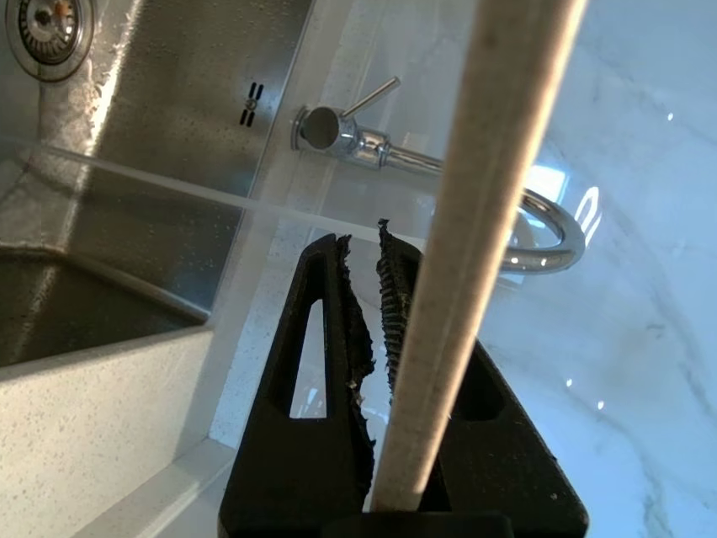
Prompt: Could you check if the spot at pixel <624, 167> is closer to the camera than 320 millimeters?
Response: nope

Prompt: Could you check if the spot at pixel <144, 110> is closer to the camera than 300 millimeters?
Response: nope

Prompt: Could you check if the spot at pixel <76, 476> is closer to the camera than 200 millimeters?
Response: nope

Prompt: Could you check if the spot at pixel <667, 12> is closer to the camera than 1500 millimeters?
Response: yep

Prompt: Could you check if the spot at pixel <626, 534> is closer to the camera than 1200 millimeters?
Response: yep

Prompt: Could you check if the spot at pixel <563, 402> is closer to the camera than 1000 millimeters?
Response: yep

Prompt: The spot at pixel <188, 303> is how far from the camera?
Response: 600 millimeters

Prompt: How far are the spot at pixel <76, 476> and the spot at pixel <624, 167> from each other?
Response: 648 millimeters

